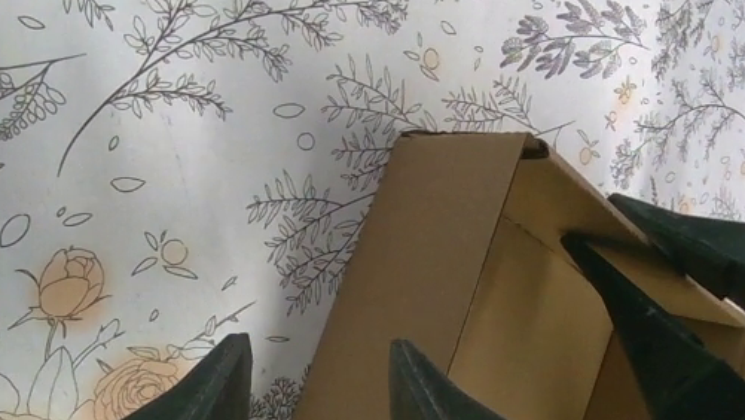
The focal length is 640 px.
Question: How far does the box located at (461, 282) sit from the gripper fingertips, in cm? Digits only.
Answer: 5.6

